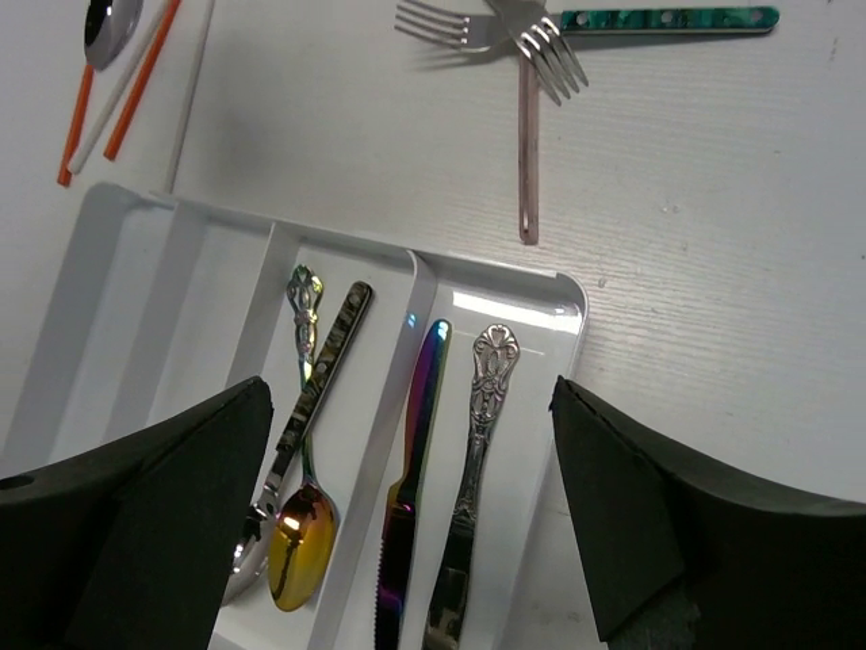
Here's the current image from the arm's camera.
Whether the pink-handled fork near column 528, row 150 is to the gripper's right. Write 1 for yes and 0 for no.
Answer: 1
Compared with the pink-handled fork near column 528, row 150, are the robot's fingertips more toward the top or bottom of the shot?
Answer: bottom
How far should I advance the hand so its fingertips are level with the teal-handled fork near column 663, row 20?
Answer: 24.3 cm
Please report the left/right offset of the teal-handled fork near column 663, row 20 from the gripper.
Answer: right 13.4 cm
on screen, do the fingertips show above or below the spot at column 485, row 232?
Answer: below
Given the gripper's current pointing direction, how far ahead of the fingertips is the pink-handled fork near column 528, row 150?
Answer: 20.3 cm
